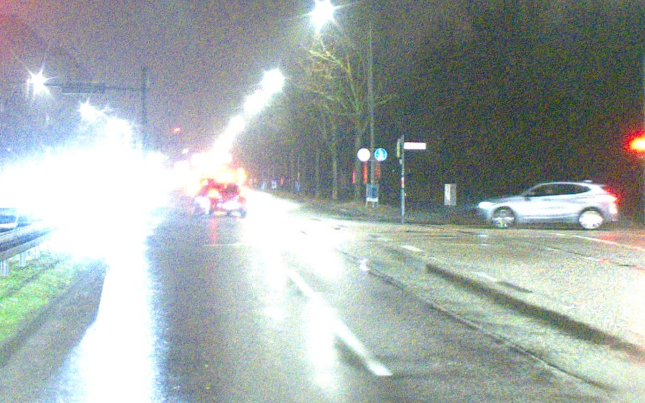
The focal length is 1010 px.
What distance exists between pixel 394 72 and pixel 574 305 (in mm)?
43370

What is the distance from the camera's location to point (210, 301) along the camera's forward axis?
13351mm

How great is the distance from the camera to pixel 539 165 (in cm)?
5700

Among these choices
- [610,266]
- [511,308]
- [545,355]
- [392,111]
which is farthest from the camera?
[392,111]

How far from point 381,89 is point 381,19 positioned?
369 cm

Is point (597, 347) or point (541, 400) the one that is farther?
point (597, 347)

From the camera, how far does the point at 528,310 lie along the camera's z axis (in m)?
12.5

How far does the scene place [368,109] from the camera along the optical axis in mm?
57756

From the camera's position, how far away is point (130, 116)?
41.6 meters

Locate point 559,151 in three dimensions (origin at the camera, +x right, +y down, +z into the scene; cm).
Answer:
(1339, -271, 5868)

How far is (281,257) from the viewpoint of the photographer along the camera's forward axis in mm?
19803

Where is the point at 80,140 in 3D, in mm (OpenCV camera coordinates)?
(-10012, -2407, 41068)

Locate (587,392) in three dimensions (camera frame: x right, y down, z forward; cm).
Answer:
(197, 136, 780)

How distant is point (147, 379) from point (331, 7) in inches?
1842

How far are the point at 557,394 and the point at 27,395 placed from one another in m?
3.95

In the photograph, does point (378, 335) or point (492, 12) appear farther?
point (492, 12)

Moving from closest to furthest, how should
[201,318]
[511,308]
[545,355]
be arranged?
1. [545,355]
2. [201,318]
3. [511,308]

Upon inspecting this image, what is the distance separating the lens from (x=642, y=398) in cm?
768

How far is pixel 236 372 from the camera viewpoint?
8.36 meters

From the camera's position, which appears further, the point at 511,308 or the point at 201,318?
the point at 511,308

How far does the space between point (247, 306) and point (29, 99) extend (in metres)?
34.7

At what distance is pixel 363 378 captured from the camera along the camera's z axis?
27.0 ft

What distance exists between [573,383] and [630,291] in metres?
7.33
